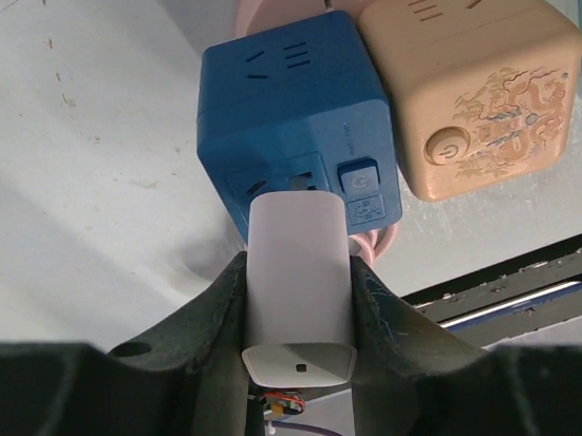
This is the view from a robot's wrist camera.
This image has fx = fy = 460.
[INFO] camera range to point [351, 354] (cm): 11
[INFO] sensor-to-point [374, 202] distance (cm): 16
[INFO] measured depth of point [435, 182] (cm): 16
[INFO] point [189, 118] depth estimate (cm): 23
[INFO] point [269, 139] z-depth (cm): 13
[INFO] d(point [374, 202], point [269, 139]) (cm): 5
